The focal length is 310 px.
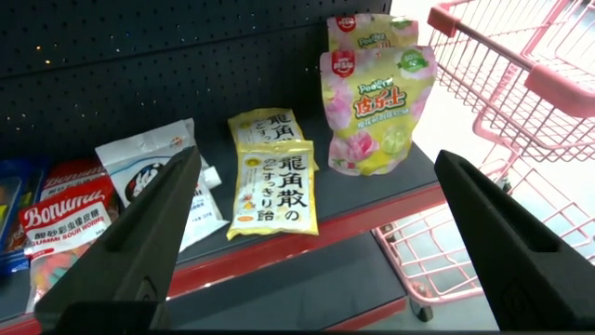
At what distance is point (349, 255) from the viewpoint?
2.733ft

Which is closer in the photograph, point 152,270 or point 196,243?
point 152,270

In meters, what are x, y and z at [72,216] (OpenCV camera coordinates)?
(-0.306, 0.059, 0.420)

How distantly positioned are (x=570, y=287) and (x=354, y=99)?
1.301 ft

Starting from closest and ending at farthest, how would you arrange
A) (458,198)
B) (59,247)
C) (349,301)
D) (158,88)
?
1. (458,198)
2. (59,247)
3. (158,88)
4. (349,301)

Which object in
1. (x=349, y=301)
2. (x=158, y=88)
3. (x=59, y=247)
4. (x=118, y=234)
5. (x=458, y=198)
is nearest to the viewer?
(x=118, y=234)

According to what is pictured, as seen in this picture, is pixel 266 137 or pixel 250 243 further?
pixel 266 137

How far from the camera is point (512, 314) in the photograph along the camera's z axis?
8.3 cm

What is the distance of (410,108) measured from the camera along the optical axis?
0.459m

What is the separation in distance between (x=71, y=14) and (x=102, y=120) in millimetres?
171

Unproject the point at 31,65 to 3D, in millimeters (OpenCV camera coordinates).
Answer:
(-382, -157, 442)

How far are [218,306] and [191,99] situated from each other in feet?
1.640

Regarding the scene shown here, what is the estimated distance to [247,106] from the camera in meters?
0.608

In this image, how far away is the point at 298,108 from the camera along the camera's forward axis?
63.4cm

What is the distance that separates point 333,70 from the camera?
43.2 centimetres

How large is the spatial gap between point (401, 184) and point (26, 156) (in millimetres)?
640

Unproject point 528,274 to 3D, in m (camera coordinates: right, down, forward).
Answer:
(0.059, 0.025, 0.076)

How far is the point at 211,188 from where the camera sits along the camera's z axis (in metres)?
0.497

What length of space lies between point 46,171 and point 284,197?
41.6 cm

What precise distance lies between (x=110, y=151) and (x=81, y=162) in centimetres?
12.0

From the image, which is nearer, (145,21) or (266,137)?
(145,21)

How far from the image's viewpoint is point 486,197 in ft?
0.323

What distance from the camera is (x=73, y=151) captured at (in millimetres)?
549
